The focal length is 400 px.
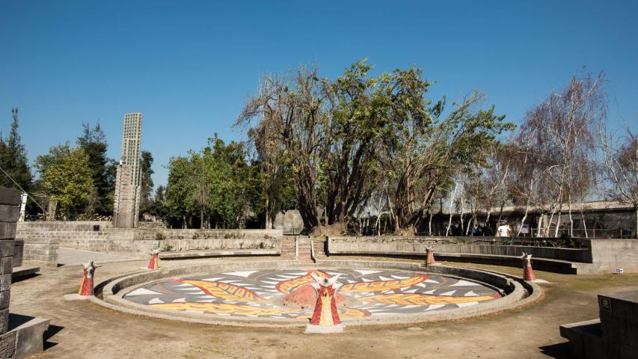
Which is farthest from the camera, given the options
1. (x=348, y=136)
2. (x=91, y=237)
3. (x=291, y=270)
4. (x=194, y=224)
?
(x=194, y=224)

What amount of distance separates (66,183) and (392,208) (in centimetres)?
3453

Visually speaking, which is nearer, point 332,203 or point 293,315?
point 293,315

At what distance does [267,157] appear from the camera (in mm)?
28141

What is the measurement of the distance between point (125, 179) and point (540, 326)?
25441 millimetres

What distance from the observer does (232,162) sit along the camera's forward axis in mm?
48375

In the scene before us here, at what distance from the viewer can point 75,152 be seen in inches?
1796

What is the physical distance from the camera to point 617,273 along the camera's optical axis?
1341cm

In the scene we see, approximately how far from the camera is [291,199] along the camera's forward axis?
49469mm

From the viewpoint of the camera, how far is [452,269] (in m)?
15.3

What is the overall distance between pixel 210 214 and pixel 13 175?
25.3m

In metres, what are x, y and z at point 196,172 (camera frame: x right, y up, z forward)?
(-12.53, 0.73, 41.03)

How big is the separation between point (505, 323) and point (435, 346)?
7.44ft

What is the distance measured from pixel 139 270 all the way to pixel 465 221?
35.5m

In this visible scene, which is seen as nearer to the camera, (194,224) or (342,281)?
(342,281)

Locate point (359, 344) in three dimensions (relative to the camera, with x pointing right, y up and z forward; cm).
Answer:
(63, -256, 624)

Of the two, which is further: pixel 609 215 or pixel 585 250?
pixel 609 215

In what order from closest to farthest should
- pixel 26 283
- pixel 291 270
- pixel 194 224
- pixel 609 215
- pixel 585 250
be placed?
pixel 26 283 → pixel 585 250 → pixel 291 270 → pixel 609 215 → pixel 194 224

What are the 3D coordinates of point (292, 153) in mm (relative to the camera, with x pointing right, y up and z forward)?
(-1724, 1652, 25719)

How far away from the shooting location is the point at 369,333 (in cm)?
684

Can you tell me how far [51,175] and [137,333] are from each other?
43.6 m

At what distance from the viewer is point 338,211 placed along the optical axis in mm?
28062

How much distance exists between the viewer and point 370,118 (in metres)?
25.5
